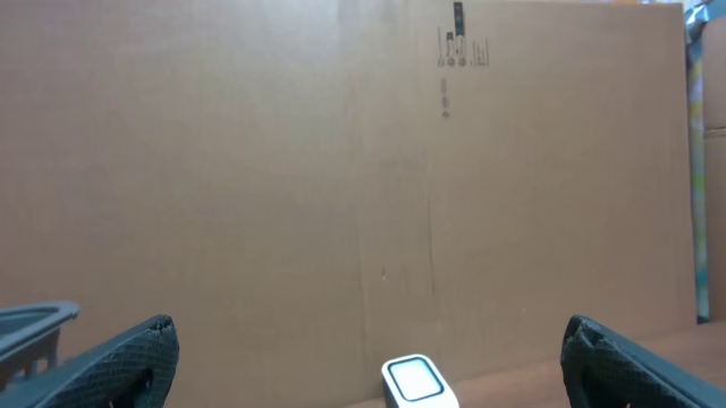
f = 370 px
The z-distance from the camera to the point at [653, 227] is 83.2 centimetres.
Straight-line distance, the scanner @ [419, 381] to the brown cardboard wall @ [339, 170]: 37.0 centimetres.
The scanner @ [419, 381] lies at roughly 57.4 centimetres from the camera.
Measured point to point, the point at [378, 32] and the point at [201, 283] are 53.4 centimetres apart.
